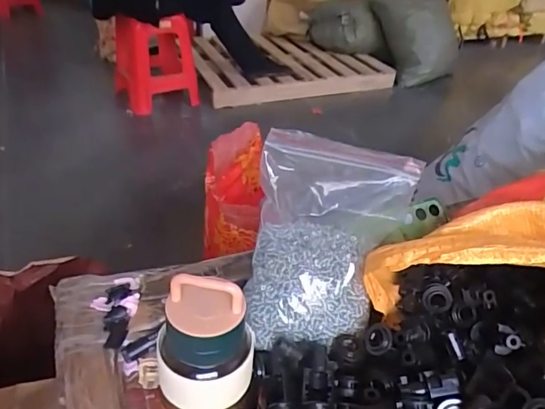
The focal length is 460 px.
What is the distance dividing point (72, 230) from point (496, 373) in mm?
1803

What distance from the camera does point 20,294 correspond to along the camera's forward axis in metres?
0.76

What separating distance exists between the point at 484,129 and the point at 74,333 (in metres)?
0.95

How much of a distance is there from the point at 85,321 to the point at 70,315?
0.02 metres

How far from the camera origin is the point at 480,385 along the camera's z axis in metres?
0.35

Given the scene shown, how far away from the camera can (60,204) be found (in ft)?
6.16

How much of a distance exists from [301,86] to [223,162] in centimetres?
211.7

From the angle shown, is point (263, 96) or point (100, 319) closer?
point (100, 319)

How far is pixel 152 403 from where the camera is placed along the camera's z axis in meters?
0.40

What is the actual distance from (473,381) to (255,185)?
61.8 cm

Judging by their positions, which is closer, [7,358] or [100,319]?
[100,319]

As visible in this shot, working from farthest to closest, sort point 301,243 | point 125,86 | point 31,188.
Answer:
point 125,86, point 31,188, point 301,243

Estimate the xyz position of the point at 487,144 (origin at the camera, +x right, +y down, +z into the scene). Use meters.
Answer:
(0.473, -0.133, 1.021)

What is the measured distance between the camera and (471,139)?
108.8cm

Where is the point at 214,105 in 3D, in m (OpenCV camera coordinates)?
(-0.340, -0.579, 2.721)

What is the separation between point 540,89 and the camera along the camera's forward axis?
3.170 feet

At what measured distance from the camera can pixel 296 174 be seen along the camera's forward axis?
42.6 cm

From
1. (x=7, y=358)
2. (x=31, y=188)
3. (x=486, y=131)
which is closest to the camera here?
(x=7, y=358)

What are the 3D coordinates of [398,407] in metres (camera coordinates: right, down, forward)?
(0.091, 0.147, 0.338)

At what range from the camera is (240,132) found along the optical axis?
0.90 m

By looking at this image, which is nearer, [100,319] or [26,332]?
[100,319]

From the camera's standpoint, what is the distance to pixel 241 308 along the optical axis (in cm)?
34.8

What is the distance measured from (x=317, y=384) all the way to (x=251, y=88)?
252.3 centimetres
